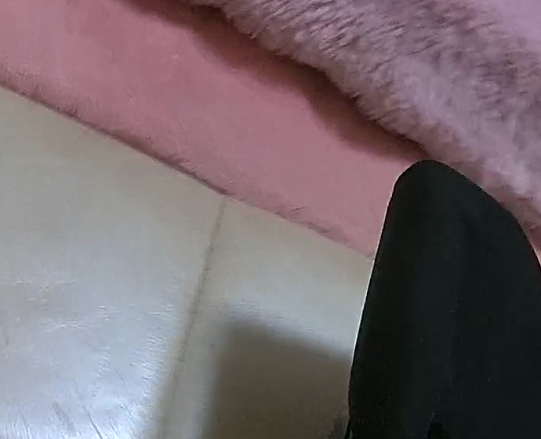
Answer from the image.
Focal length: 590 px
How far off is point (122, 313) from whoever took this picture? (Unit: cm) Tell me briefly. Point (122, 313) sits 23 cm from the camera.
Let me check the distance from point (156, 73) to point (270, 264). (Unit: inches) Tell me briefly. Measured in 3D, the distance from point (156, 73) to point (270, 264) is 4 in.
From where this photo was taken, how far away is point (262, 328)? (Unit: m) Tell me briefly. Along the camera's viewing axis, point (262, 328) is 0.25 m out.
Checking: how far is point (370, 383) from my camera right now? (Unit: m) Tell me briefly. The range from the camera to point (370, 383) is 0.14 m.
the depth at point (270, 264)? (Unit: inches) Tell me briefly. Relative to the camera, point (270, 264) sits at a depth of 11 in.
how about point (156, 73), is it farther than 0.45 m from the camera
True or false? False
